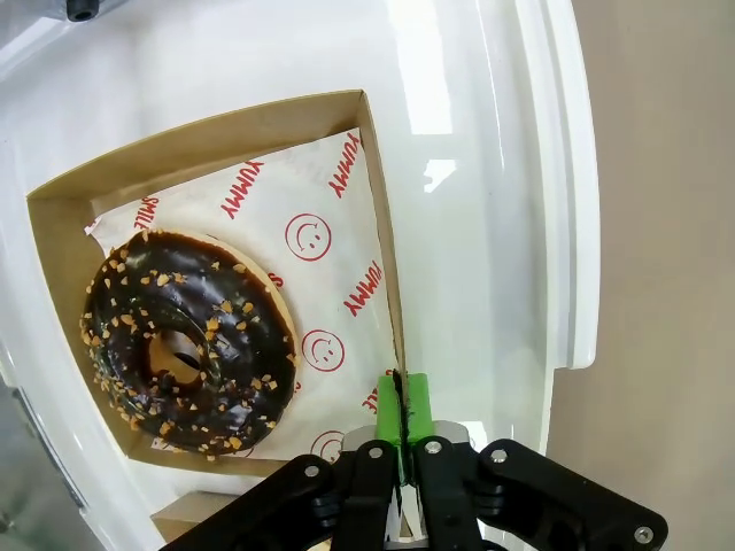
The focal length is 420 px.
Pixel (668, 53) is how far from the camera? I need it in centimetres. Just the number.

12.2

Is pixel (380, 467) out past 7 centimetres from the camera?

yes

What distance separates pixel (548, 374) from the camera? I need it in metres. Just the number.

0.149

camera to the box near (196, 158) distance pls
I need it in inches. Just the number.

5.7

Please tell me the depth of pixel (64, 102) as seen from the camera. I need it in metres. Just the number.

0.141

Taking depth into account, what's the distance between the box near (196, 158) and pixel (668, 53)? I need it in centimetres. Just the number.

19.8

